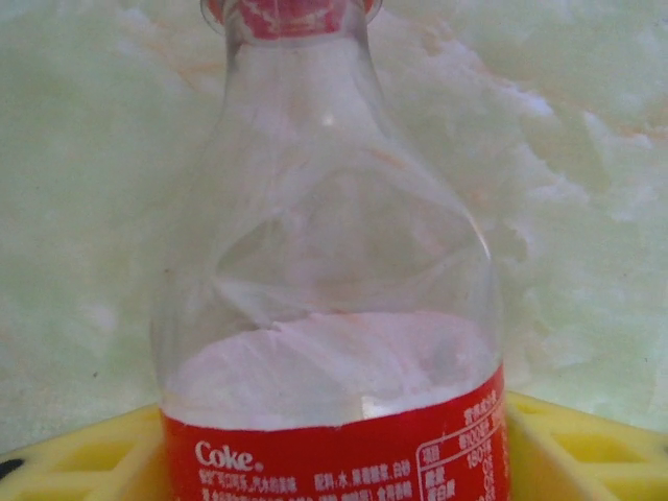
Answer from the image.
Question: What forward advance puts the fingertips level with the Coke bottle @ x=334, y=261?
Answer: about 0.9 in

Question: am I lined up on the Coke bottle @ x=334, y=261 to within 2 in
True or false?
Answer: true

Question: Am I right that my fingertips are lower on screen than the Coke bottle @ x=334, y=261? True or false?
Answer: true

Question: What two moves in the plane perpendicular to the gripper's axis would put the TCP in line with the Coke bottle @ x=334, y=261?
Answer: 0.1 in left / 1.0 in up

